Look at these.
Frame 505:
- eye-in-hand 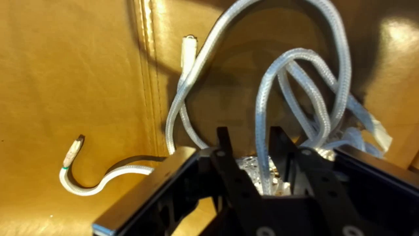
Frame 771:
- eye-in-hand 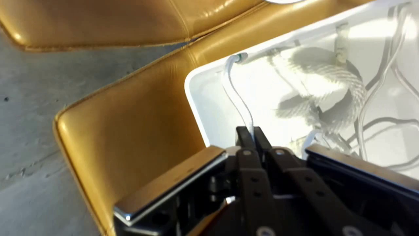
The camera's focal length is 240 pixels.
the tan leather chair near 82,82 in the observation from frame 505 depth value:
18cm
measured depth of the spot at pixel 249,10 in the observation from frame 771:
39cm
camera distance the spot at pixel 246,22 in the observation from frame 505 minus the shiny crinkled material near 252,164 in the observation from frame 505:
-5cm
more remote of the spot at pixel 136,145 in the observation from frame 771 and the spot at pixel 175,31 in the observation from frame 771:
the spot at pixel 175,31 in the observation from frame 771
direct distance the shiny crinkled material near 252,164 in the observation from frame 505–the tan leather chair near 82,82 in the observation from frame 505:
15cm
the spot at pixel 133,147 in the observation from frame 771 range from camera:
34cm
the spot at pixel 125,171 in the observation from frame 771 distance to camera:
33cm
